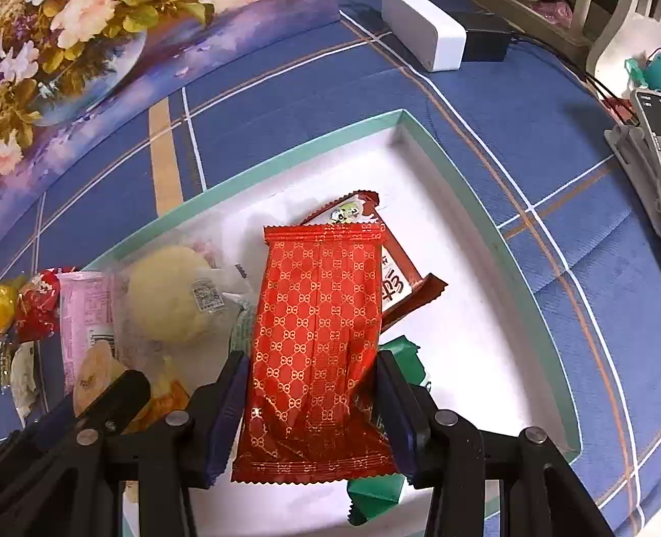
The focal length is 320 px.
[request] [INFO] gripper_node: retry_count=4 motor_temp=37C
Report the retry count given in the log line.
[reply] 4 retries
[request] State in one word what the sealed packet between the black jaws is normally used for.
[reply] Packaging
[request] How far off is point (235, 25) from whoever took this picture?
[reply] about 24.1 cm
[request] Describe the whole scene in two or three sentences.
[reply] A black two-jawed gripper is positioned around a shiny red patterned packet over a white tray with a pale green rim. Other wrapped items lie in and beside the tray. The tray sits on a blue cloth with white and brown lines, with a floral design at the upper left and some electronic items at the upper right.
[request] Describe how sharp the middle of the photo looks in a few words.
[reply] Mostly sharp and clear
